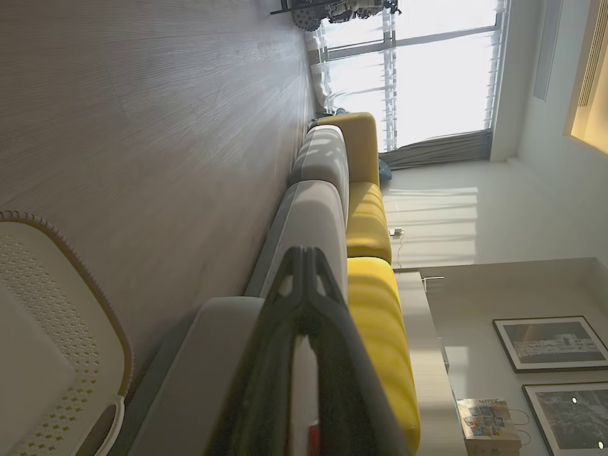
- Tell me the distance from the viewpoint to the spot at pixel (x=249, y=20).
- 151.2 cm
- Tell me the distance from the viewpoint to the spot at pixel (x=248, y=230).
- 129.2 cm
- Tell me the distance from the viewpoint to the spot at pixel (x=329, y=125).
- 281.4 cm
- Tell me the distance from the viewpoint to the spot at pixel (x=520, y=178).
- 351.7 cm
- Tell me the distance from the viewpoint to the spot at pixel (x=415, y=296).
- 215.5 cm
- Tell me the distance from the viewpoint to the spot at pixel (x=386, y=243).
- 222.9 cm
